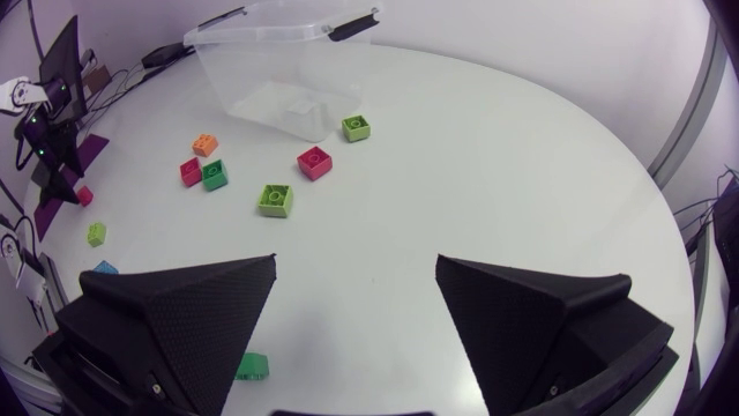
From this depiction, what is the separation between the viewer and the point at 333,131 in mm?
388

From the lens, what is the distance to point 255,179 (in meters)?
0.331

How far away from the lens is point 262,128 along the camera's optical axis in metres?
0.402

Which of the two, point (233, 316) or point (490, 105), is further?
point (490, 105)

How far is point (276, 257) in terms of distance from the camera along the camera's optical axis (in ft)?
0.857

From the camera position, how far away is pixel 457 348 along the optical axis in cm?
19.6

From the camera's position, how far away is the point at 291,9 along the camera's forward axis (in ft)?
1.234

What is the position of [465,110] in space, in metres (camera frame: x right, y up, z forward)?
(0.191, 0.150, 0.425)

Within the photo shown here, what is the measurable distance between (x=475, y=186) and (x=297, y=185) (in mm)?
225

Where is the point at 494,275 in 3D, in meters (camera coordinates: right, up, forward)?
(0.038, -0.023, 0.064)

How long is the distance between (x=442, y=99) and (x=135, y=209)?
563 mm

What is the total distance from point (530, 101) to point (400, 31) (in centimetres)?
38.0

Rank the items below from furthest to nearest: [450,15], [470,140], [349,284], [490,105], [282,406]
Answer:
[450,15], [490,105], [470,140], [349,284], [282,406]

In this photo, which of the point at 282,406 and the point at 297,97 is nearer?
the point at 282,406

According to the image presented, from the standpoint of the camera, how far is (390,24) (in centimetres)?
59.5

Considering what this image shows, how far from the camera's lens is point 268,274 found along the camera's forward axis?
0.096 m

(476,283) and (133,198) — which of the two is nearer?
(476,283)

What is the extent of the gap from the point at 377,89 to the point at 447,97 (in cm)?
13.4

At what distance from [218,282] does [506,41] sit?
0.729 metres

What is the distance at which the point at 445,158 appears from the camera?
346 mm

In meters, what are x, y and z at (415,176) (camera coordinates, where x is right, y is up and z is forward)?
(0.071, 0.023, 0.326)

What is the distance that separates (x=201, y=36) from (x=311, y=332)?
1.320 feet

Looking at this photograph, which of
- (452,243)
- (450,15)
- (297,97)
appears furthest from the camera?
(450,15)
